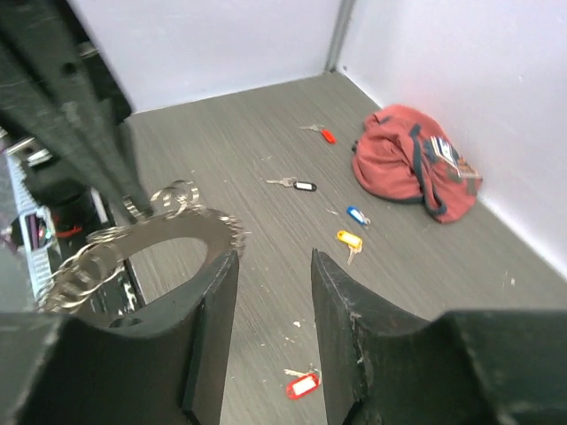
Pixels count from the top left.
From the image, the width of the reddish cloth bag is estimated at 27.5 cm.
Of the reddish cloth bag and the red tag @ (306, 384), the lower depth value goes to the red tag.
